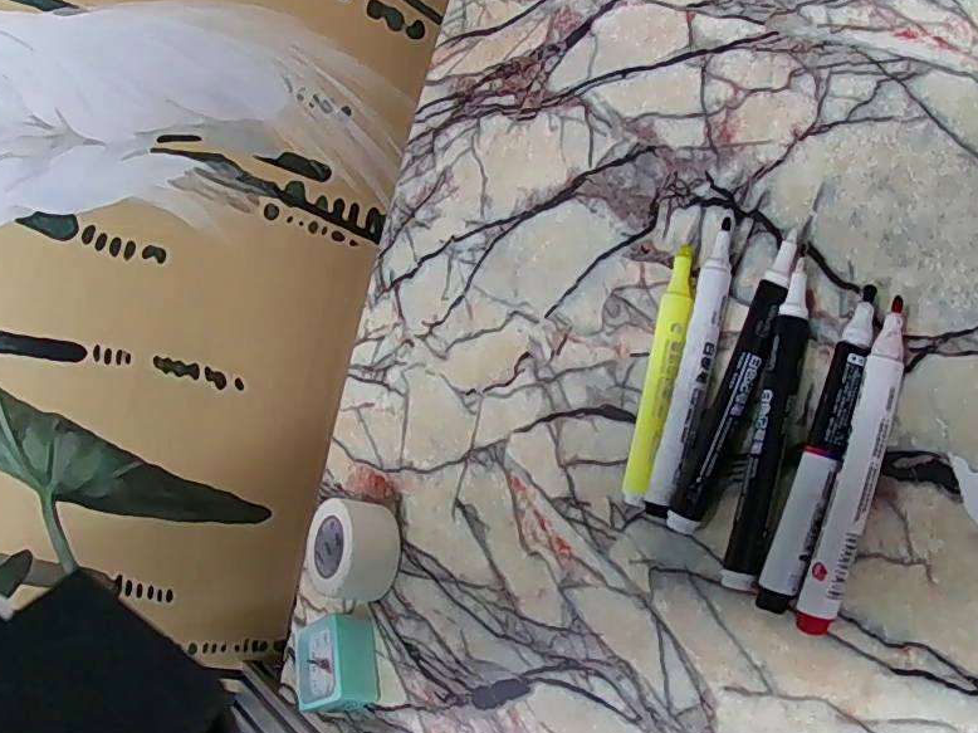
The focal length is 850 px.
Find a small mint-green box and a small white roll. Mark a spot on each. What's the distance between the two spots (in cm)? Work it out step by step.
Small mint-green box: pixel (337, 670), depth ≈ 51.0 cm
Small white roll: pixel (353, 541), depth ≈ 52.0 cm
Offset in the image plane ≈ 8.7 cm
Depth offset = 52.0 − 51.0 = 1.0 cm
Distance = √(offset in the image plane² + depth offset²) = √(8.7² + 1.0²) = 8.8 cm
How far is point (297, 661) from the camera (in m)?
0.550
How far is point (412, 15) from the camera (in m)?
0.756
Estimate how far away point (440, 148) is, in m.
0.624
